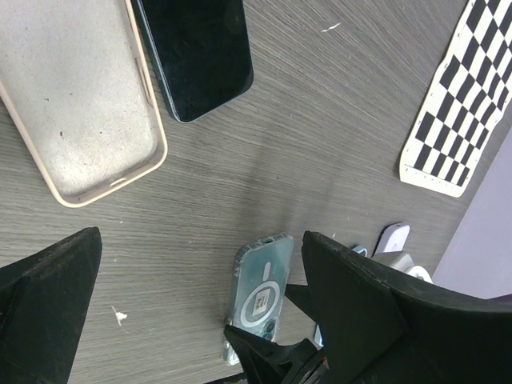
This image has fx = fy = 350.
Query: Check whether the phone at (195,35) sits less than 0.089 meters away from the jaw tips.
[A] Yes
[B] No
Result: [B] No
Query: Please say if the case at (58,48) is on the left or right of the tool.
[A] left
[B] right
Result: [A] left
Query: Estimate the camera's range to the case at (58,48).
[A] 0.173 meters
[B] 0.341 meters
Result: [A] 0.173 meters
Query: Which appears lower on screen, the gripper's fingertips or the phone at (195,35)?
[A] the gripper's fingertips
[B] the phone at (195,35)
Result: [A] the gripper's fingertips
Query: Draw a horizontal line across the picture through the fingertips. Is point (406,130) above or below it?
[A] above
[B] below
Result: [A] above
